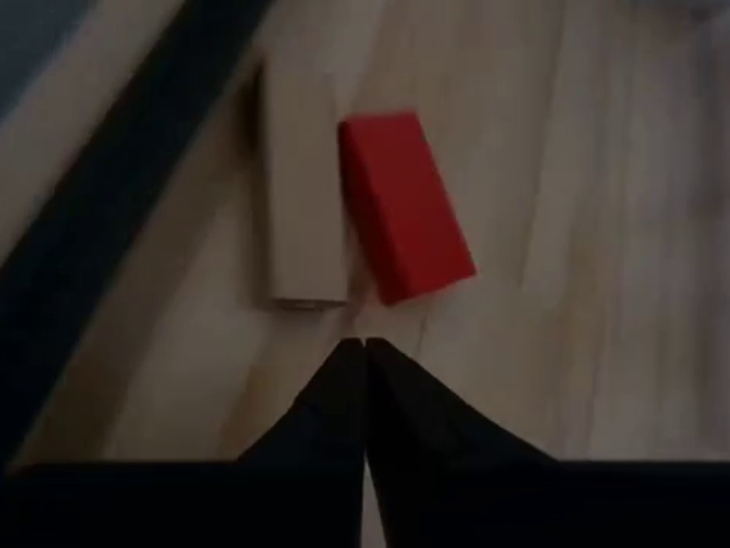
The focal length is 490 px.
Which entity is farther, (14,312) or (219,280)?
(219,280)

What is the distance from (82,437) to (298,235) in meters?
0.075

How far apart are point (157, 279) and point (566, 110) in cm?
21.6

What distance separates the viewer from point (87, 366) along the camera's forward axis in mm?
115

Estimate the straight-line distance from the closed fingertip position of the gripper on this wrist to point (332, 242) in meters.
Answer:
0.048

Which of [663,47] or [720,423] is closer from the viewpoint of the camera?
[720,423]

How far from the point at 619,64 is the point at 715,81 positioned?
114 mm

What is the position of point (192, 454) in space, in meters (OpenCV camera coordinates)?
(-0.044, 0.046, 0.122)

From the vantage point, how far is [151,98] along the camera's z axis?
125mm

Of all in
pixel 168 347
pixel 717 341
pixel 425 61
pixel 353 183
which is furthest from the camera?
pixel 717 341

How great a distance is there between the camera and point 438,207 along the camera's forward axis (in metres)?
0.168

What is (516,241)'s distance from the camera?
208mm

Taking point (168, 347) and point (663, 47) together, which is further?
point (663, 47)

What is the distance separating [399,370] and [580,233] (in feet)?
0.570

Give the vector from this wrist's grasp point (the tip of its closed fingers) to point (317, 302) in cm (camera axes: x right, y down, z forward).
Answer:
(-1.5, -1.2, 3.4)

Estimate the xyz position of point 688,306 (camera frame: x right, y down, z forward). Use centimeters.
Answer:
(16.4, 1.7, 26.3)

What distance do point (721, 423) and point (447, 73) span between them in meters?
0.213

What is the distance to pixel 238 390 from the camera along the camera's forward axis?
0.133m

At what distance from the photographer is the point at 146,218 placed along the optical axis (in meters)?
0.130

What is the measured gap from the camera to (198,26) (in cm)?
13.8

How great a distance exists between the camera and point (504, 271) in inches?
7.85

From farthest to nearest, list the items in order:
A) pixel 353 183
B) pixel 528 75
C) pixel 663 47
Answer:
pixel 663 47 → pixel 528 75 → pixel 353 183

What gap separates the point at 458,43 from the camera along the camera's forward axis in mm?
223

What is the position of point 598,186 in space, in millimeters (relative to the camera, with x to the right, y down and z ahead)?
(113, -43, 250)

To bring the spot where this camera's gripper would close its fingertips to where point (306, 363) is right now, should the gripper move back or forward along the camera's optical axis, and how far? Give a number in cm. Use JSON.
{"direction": "forward", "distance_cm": 3.6}

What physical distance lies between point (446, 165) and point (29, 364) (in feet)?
0.514

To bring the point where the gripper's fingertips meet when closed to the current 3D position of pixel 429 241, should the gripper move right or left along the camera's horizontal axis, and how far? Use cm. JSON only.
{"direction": "right", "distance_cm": 1.9}
